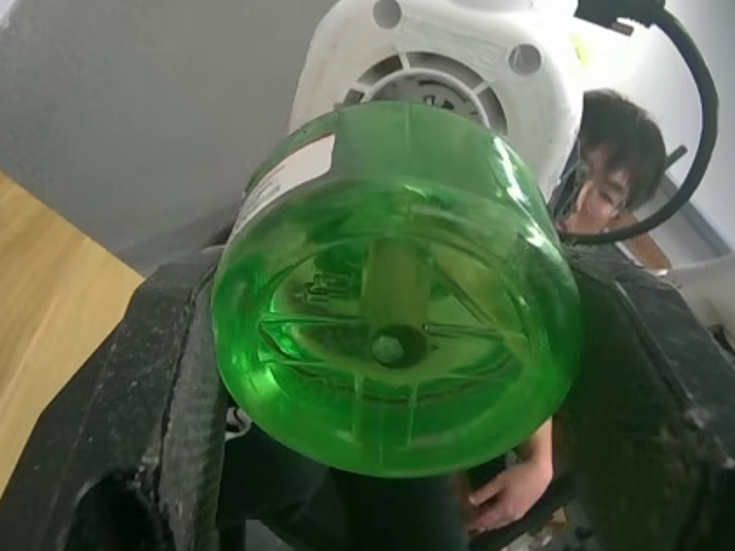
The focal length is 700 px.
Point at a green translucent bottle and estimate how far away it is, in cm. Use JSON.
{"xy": [396, 304], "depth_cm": 8.1}
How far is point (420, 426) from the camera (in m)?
0.09
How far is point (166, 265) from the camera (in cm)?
8.7
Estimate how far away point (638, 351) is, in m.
0.07
